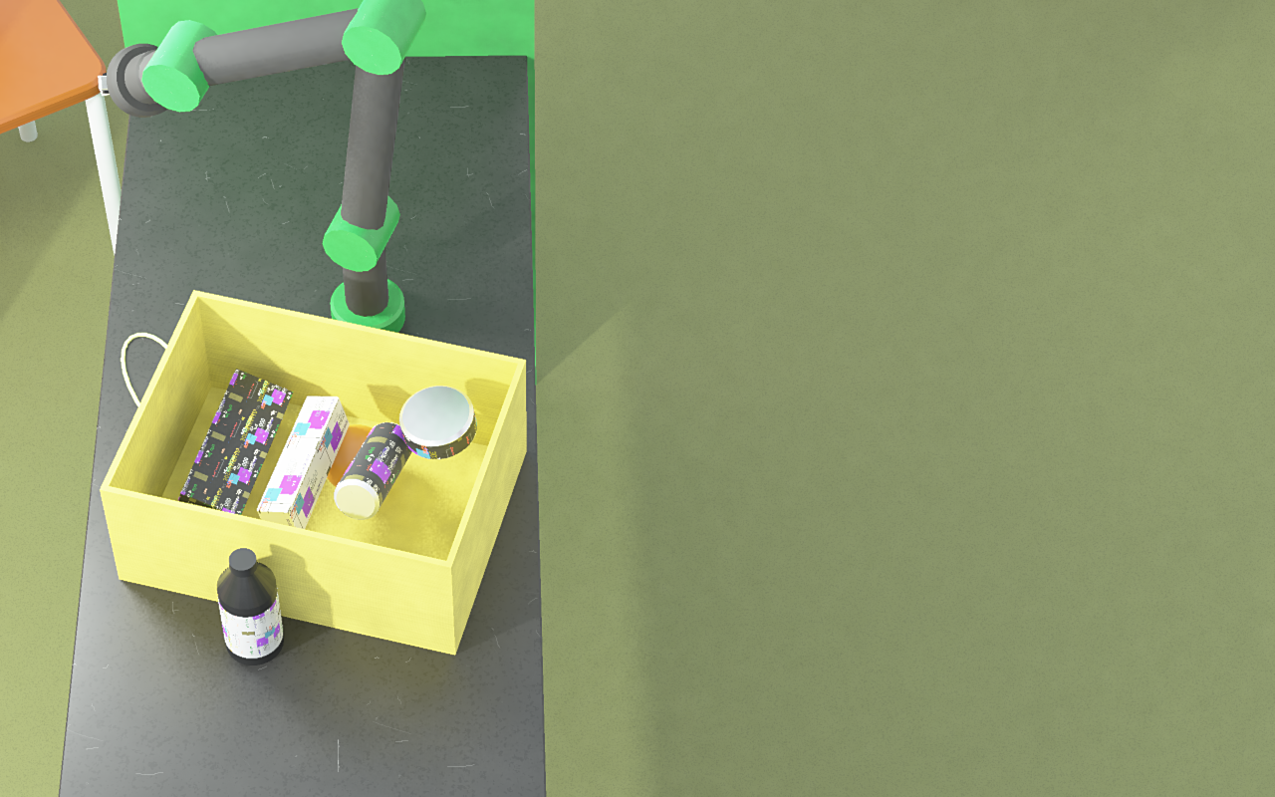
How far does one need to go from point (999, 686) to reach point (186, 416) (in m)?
1.309

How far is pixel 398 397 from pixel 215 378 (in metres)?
0.235

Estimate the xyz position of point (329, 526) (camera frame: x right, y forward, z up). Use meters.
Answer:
(-0.358, 3.134, -0.149)

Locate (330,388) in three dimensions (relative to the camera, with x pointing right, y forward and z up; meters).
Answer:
(-0.365, 3.203, 0.012)

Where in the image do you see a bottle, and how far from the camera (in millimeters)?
(250, 609), 2930 millimeters

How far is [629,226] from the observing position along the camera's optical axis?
14.439 feet

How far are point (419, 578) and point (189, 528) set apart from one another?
0.264 m

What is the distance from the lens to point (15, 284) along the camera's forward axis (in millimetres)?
4289

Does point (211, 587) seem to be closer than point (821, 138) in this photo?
Yes

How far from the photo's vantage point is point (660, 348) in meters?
4.241

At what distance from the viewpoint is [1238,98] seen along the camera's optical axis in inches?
182.09

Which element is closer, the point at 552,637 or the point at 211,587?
the point at 211,587

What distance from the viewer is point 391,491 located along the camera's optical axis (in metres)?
3.168

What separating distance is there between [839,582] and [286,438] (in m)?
1.063

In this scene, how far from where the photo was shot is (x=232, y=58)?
294.9cm

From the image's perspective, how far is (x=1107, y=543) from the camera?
402.5 centimetres

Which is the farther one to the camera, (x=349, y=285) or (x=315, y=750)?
(x=349, y=285)

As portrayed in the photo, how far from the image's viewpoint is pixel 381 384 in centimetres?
317.3
